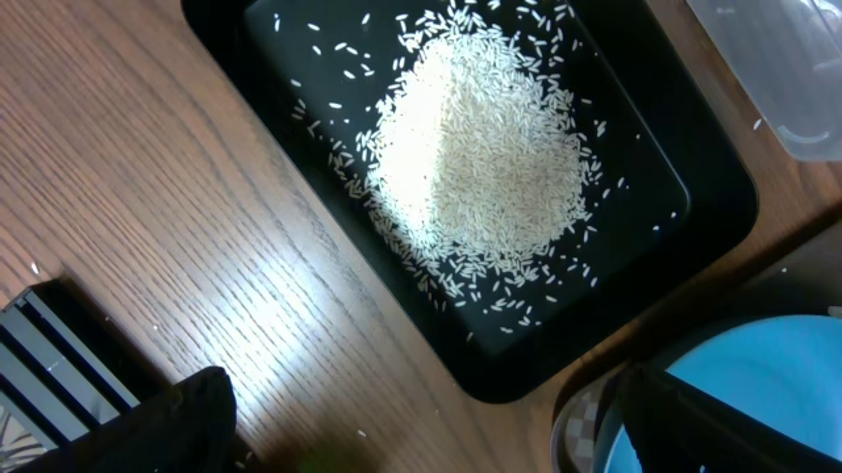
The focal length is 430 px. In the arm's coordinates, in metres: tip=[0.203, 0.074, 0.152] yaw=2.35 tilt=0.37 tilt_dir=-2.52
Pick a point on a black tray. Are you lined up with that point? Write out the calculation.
Black tray: at (665, 149)
Going straight down, the gripper lands at: (405, 268)
Gap right in the picture ≈ 0.156 m
Gap up in the picture ≈ 0.074 m
Picture right, in the arm's axes = (cos(yaw), sin(yaw)) = (cos(2.35), sin(2.35)) = (-0.703, 0.711)
Picture up, in the arm's axes = (-sin(yaw), cos(yaw)) = (-0.711, -0.703)
Move = gap right * picture right + gap up * picture up = 0.156 * (-0.703, 0.711) + 0.074 * (-0.711, -0.703) = (-0.162, 0.059) m
Target = tip + move = (0.203, 0.074) + (-0.162, 0.059) = (0.041, 0.133) m
Length of the move = sqrt((-0.162)^2 + 0.059^2) = 0.172 m
Lined up (within 0.02 m)? 0.172 >= 0.02, so no
